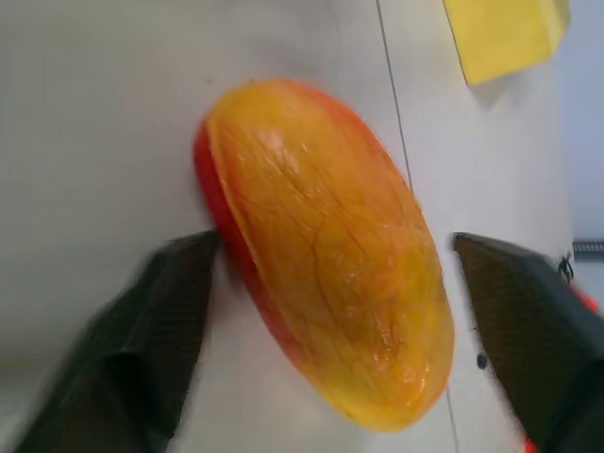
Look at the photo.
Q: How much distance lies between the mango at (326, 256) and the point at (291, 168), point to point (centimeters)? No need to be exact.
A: 2 centimeters
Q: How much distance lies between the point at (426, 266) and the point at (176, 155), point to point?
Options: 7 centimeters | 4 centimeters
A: 7 centimeters
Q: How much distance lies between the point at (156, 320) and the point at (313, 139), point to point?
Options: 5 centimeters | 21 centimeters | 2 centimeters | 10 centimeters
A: 5 centimeters
